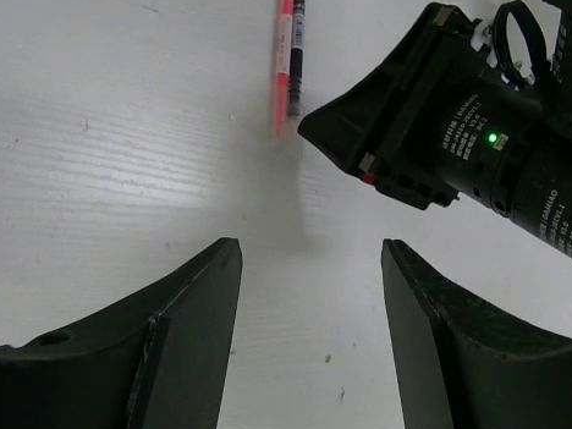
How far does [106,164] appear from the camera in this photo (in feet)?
0.886

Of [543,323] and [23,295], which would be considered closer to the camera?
[23,295]

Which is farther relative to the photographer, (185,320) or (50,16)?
(50,16)

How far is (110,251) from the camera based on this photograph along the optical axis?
0.264m

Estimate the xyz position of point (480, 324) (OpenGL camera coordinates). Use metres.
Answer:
(0.033, -0.018, -0.078)

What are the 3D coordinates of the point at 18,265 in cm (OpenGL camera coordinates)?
(-12.8, -2.4, -24.1)

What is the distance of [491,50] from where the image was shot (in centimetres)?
23.2

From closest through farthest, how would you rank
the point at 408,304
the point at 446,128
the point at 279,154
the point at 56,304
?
the point at 408,304 → the point at 446,128 → the point at 56,304 → the point at 279,154

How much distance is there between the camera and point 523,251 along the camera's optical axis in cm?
46.8

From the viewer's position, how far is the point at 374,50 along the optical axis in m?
0.399

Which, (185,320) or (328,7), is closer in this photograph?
(185,320)

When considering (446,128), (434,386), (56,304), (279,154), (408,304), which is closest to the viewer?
(434,386)

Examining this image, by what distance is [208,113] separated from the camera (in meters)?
0.307

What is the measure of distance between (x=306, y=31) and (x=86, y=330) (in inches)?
12.86

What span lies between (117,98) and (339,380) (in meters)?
0.228

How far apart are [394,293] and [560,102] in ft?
0.324

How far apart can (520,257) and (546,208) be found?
31.1cm

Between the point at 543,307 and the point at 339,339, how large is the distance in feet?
0.868

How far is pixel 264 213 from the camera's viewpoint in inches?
12.50

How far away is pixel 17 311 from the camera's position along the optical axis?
23.8cm

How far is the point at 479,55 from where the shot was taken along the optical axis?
0.225m

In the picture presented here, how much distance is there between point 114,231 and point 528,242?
403mm

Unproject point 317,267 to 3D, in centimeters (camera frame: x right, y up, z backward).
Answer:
(2.2, -3.6, -33.2)
